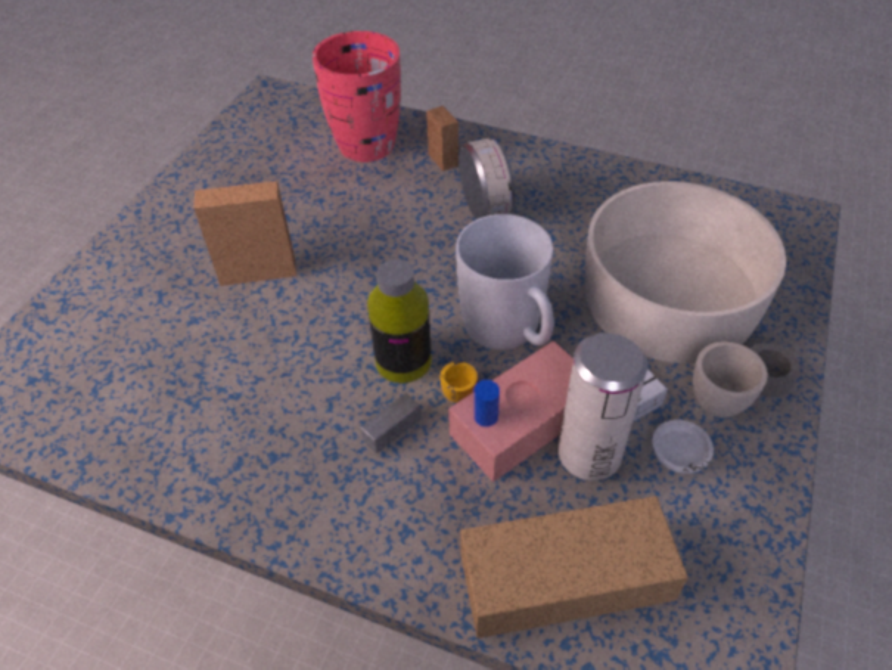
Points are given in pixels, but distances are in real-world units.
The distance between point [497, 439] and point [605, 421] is 3.7in.
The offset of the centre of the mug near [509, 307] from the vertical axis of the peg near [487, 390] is 5.5in.
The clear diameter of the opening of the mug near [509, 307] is 3.2in.
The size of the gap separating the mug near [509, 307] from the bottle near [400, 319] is 1.4in.
